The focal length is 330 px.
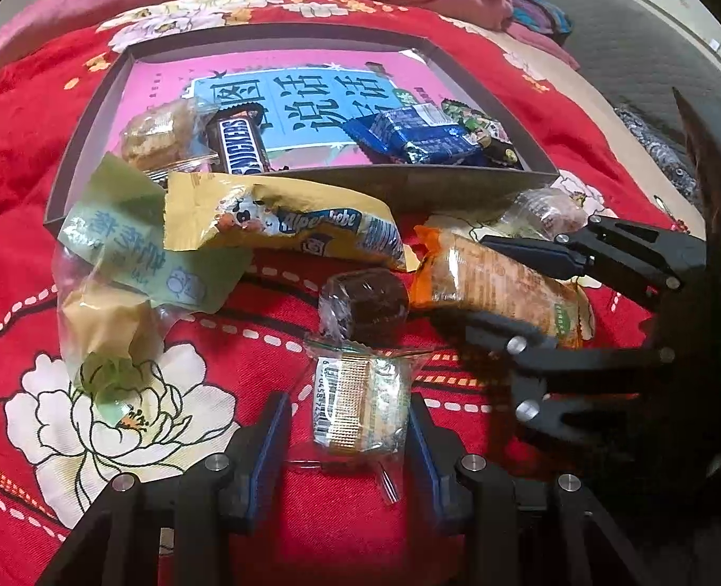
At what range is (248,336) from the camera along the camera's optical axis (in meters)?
0.122

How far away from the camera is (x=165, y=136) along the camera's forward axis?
123 millimetres

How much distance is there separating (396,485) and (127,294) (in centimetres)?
12.1

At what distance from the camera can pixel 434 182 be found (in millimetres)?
159

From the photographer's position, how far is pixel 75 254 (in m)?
0.081

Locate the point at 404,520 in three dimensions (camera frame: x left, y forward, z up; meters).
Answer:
(-0.017, 0.099, -0.084)

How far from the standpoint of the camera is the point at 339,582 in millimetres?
81

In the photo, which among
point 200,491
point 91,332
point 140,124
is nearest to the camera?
point 200,491

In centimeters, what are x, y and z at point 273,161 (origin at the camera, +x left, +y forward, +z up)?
(4.8, 16.6, 7.3)

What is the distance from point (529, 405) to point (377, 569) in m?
0.081

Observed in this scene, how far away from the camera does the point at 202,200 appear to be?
0.314ft

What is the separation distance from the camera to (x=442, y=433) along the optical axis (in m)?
0.088

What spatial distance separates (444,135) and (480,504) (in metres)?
0.185

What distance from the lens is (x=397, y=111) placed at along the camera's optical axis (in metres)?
0.177

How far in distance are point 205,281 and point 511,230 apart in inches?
6.76

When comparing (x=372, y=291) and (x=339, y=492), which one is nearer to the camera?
(x=339, y=492)

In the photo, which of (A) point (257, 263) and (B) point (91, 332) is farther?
(A) point (257, 263)

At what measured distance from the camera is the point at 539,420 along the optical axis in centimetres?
8.9

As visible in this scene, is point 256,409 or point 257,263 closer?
point 256,409

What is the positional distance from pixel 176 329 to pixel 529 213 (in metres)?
0.196

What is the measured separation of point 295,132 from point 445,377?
0.162m

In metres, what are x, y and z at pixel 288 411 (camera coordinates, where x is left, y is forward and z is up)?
(0.025, 0.105, -0.041)

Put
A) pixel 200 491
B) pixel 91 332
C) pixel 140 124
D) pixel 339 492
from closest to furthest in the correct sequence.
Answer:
1. pixel 200 491
2. pixel 91 332
3. pixel 339 492
4. pixel 140 124
